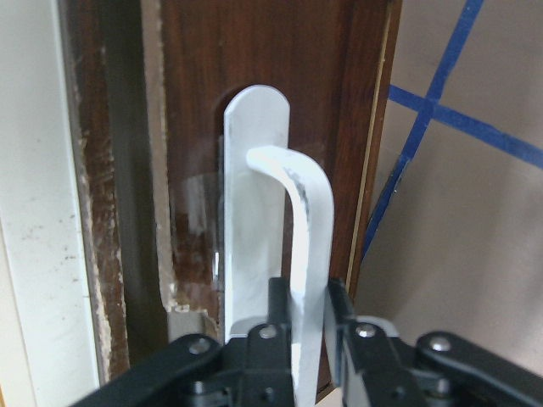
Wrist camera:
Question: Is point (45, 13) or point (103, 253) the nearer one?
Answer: point (45, 13)

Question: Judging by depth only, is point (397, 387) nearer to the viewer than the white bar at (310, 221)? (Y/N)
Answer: Y

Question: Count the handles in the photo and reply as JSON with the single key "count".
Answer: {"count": 1}

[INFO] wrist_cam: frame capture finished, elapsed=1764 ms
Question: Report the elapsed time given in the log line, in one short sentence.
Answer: The elapsed time was 1764 ms.

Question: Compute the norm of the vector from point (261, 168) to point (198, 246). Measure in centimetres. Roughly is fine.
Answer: 4 centimetres

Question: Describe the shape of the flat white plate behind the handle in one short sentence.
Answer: It is a long, narrow strip with a rounded top end.

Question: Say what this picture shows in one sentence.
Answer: A black gripper is positioned around a white handle mounted on a dark brown wooden panel, with crossing blue lines on a plain surface to the right.

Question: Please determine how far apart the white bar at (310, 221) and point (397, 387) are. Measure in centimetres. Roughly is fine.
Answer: 6 centimetres

